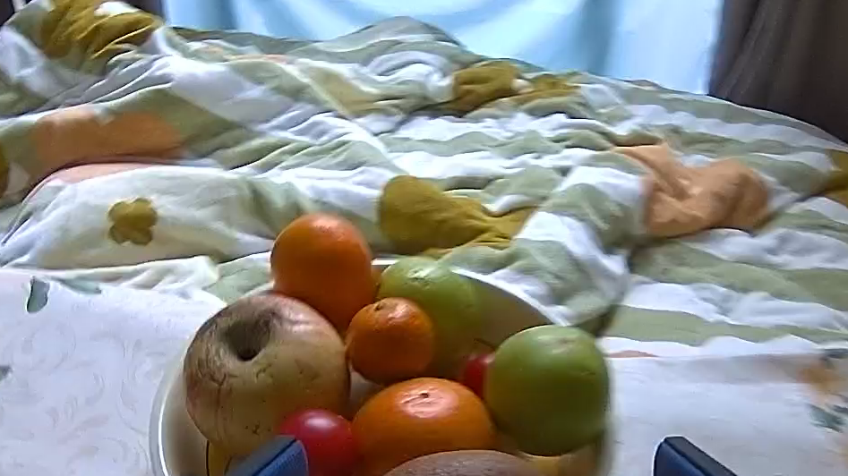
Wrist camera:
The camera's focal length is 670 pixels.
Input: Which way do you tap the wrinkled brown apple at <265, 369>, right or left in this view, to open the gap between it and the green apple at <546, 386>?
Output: left
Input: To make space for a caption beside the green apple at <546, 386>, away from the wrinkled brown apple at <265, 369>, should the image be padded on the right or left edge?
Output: right
